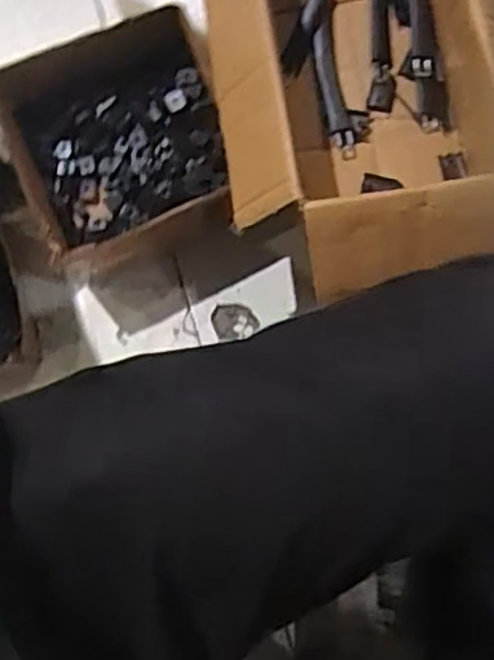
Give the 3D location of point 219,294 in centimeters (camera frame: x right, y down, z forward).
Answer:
(-3.0, -4.5, 89.0)

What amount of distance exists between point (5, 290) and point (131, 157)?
0.209m

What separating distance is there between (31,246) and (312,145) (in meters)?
0.348

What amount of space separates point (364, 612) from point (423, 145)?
477 mm

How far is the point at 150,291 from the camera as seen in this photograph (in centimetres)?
89.6

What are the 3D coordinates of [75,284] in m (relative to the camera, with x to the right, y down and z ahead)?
(-0.194, -0.057, 0.895)

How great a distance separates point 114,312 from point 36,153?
205 millimetres

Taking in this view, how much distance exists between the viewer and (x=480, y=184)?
25.31 inches

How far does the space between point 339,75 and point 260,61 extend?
9.4 cm

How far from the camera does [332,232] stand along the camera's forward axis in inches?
26.76

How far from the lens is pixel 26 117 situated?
2.888ft

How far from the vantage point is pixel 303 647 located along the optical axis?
2.453ft

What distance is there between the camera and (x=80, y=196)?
88.9 cm

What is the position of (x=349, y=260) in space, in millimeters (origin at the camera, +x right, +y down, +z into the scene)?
(97, -67, 697)

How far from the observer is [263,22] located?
786mm

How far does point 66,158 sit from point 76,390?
0.502m

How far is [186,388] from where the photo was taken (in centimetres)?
45.5

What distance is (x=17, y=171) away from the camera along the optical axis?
874mm
